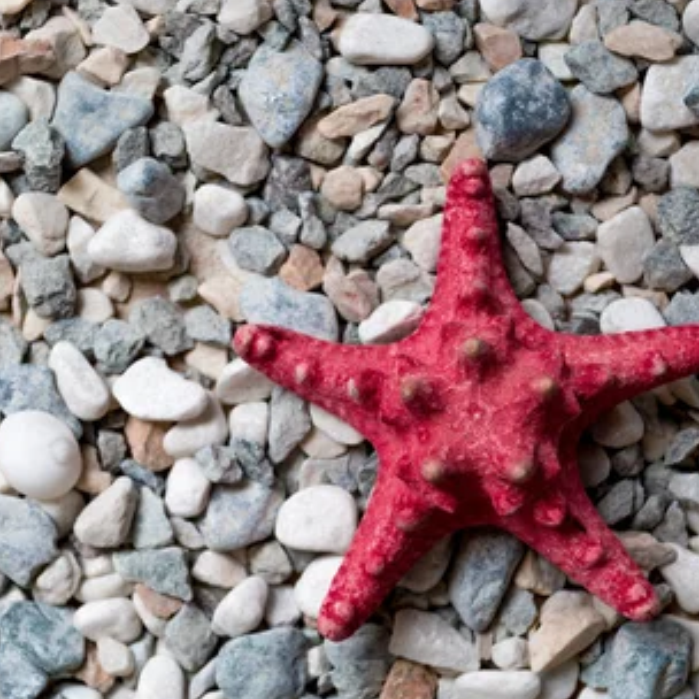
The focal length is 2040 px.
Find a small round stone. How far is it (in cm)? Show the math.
Location: (37, 454)
Edges: (8, 417), (65, 493)
Apparent size = sqrt((65 - 8)^2 + (493 - 417)^2) = 95 px
Actual size: about 1.9 cm
Depth = focal length * actual size / apparent size = 2040 * 1.9 / 95 = 40.8 cm
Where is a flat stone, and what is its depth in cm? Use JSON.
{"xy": [5, 532], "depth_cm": 41.1}
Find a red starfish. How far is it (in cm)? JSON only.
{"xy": [479, 419], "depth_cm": 39.1}
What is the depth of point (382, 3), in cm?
42.1
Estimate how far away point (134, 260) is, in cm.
41.3
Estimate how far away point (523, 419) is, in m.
0.388
